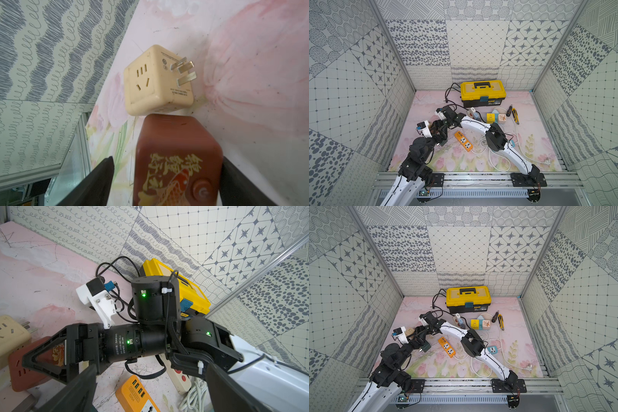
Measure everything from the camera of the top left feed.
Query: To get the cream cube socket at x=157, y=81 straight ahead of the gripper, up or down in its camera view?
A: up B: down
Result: A
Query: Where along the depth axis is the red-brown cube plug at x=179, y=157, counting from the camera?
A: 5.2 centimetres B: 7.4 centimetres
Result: B
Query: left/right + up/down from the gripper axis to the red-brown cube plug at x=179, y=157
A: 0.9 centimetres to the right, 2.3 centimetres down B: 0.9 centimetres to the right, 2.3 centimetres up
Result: B
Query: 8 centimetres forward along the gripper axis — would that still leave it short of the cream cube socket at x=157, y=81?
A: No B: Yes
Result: A
